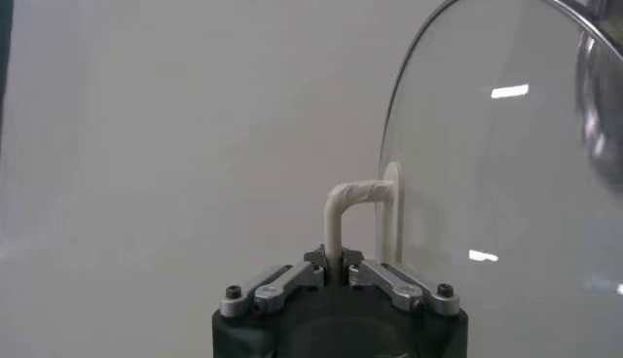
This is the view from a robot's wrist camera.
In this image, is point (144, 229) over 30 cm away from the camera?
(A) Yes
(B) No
(A) Yes
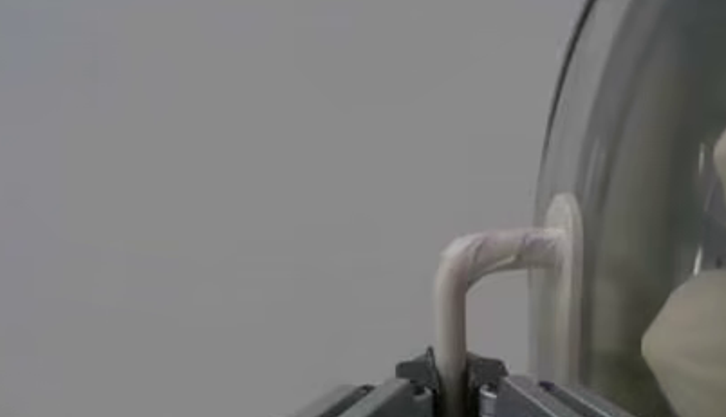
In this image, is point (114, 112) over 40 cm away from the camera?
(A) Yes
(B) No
(A) Yes
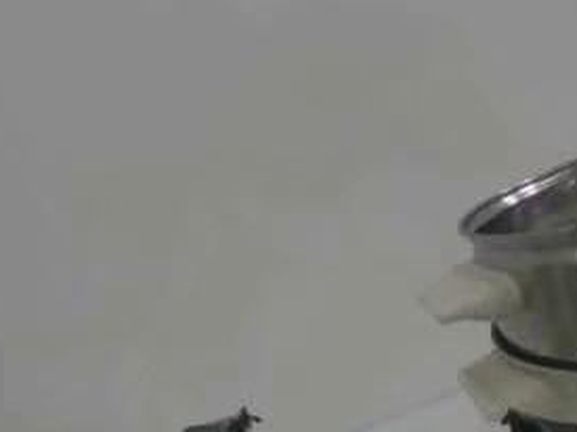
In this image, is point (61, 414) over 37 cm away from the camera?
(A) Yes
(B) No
(A) Yes
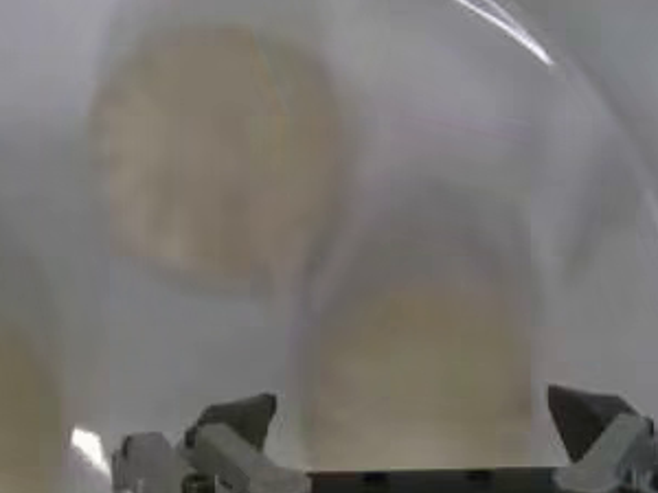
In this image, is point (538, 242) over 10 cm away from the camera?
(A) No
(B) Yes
(B) Yes
